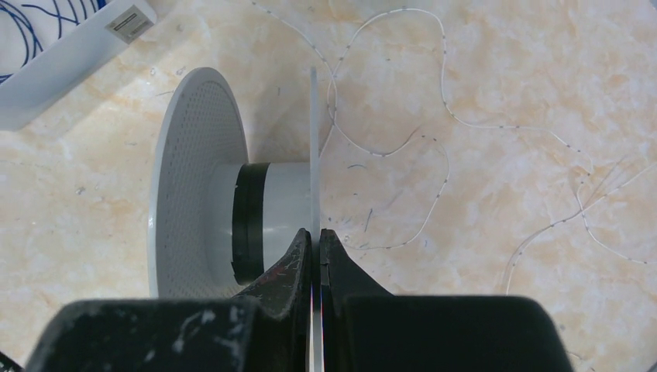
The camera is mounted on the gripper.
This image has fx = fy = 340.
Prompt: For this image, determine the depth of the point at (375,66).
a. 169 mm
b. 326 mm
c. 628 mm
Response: b.

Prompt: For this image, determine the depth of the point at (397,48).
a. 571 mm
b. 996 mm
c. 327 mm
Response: c.

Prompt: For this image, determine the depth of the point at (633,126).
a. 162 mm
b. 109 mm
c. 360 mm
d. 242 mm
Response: c.

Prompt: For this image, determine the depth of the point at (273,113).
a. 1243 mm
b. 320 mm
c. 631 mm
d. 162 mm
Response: b.

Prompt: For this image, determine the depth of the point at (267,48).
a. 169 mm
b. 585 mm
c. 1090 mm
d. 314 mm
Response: d.

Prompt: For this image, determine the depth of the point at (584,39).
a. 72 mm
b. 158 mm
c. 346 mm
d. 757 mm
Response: c.

